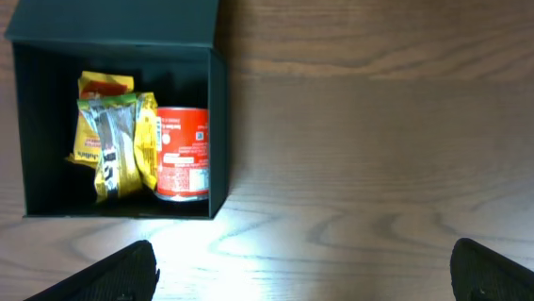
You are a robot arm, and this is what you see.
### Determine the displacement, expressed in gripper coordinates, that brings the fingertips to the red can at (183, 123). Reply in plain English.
The TCP reaches the red can at (183, 123) after a tool-frame translation of 0.127 m to the left, 0.039 m down and 0.240 m forward.

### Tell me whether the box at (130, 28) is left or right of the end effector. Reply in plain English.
The box at (130, 28) lies to the gripper's left.

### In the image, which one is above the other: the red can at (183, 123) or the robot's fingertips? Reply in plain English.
In the image, the red can at (183, 123) is above the robot's fingertips.

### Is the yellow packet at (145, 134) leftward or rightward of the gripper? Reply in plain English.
To center on the yellow packet at (145, 134), the arm must translate left.

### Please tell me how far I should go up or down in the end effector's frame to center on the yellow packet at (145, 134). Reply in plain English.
The gripper's vertical error to the yellow packet at (145, 134), expressed in its own frame, is 0.057 m down.

